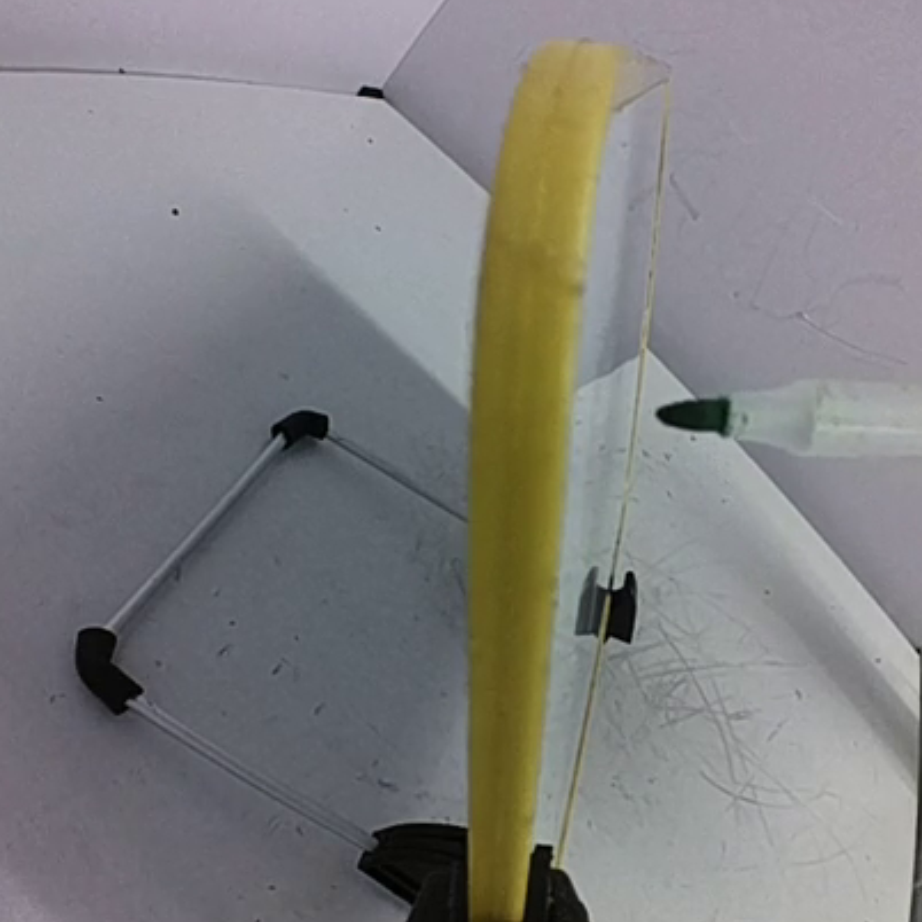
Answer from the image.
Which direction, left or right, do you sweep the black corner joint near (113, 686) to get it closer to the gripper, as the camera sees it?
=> right
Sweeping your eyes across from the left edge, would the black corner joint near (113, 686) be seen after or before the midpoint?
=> before
